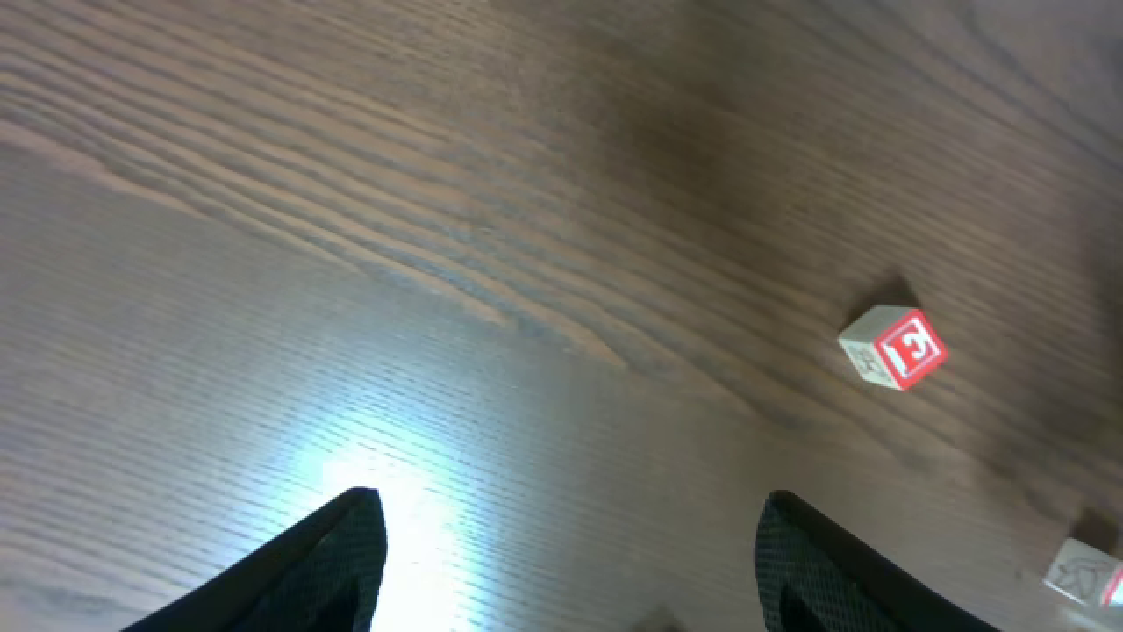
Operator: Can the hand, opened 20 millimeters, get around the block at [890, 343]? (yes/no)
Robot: no
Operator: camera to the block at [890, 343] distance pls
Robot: Looks like 273 millimeters.
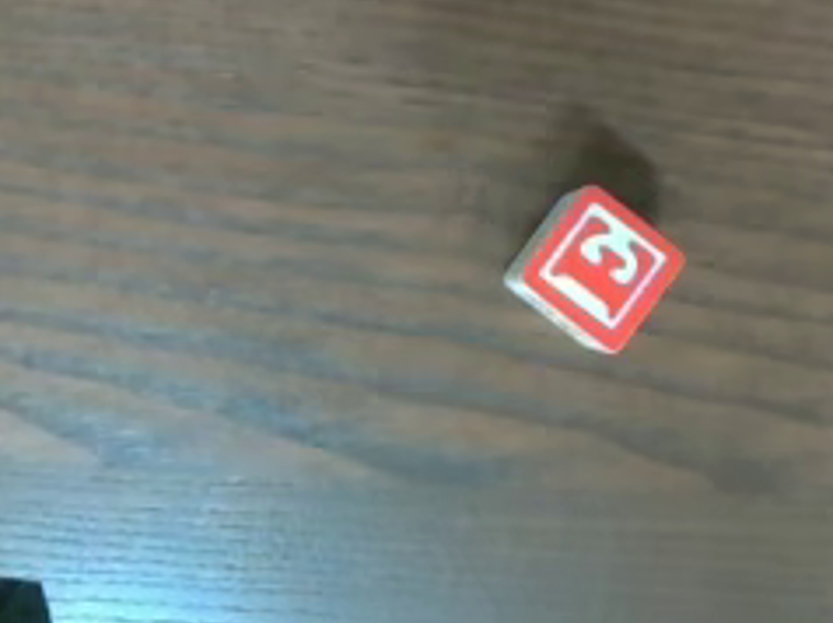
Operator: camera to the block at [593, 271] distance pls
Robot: Looks like 271 millimeters.
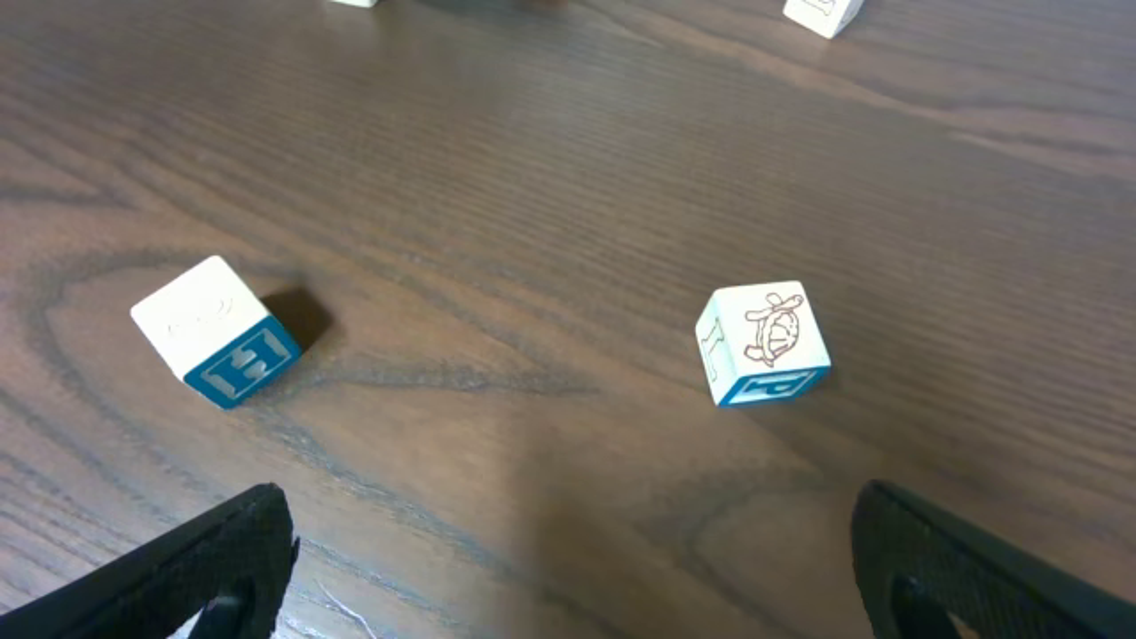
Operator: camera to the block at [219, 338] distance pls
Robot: Looks like 167 millimeters.
